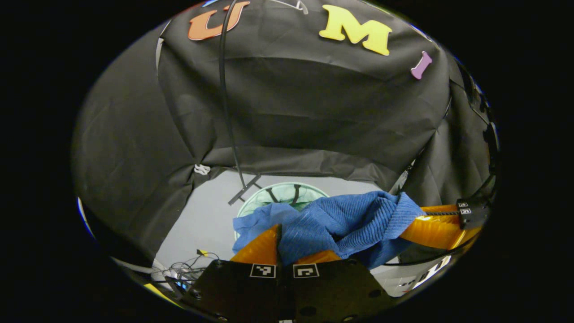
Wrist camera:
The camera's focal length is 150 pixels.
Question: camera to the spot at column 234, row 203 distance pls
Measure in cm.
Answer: Roughly 96.6 cm.

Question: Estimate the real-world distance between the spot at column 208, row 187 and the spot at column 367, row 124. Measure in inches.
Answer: Roughly 48.1 in.

